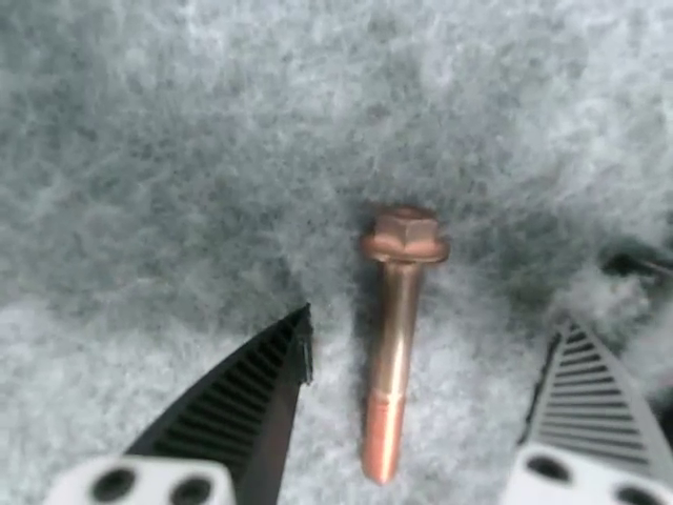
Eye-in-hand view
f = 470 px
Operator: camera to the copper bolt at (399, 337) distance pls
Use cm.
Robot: About 11.0 centimetres
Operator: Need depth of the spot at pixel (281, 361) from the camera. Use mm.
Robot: About 105 millimetres
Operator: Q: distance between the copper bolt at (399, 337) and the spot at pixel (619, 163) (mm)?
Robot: About 65 millimetres
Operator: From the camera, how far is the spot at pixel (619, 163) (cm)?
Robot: About 11.0 centimetres
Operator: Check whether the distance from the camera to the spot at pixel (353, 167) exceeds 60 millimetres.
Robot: Yes
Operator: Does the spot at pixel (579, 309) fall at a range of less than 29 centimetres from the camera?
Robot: Yes
